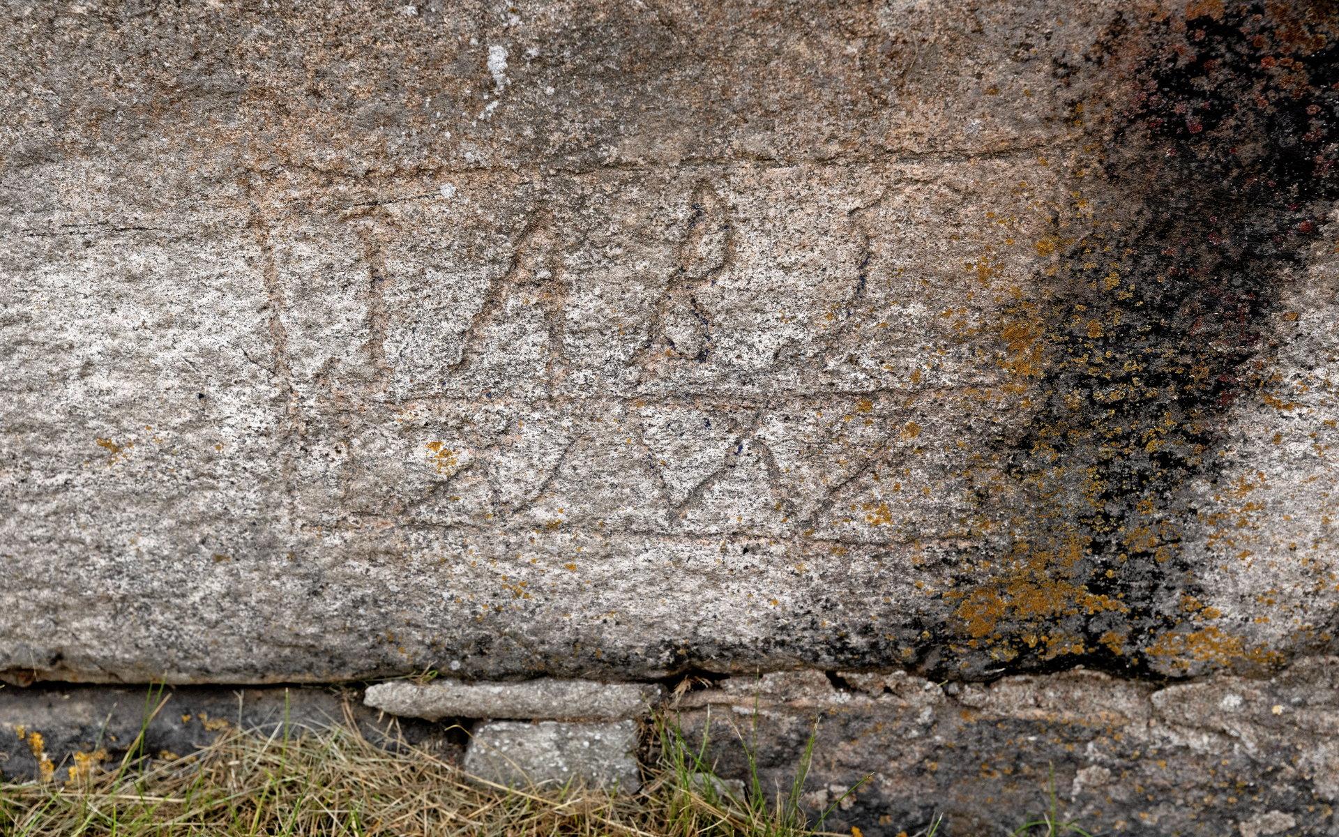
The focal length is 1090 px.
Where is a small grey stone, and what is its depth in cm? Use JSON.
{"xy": [516, 699], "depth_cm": 98.9}
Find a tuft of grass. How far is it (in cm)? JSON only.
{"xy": [1050, 819], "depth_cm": 97.0}
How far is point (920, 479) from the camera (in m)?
0.90
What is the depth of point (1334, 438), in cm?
85.4
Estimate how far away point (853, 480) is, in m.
0.91
